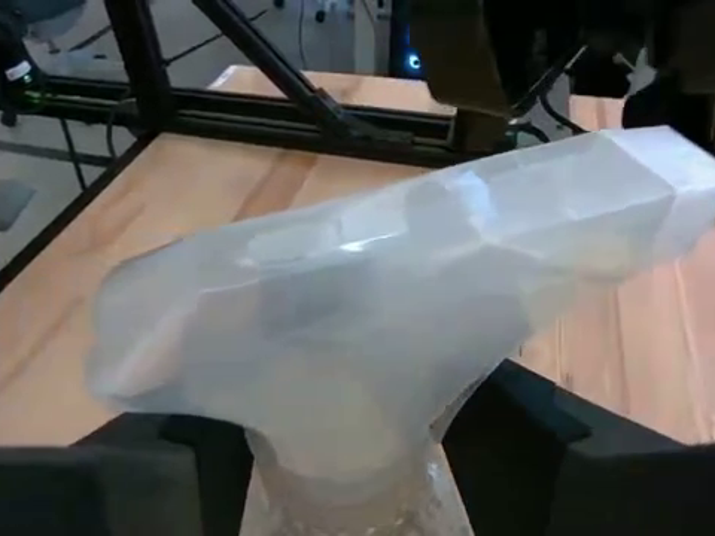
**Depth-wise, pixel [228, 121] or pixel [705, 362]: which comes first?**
pixel [705, 362]

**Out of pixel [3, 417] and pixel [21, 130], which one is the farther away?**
pixel [21, 130]

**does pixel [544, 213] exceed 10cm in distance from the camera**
no

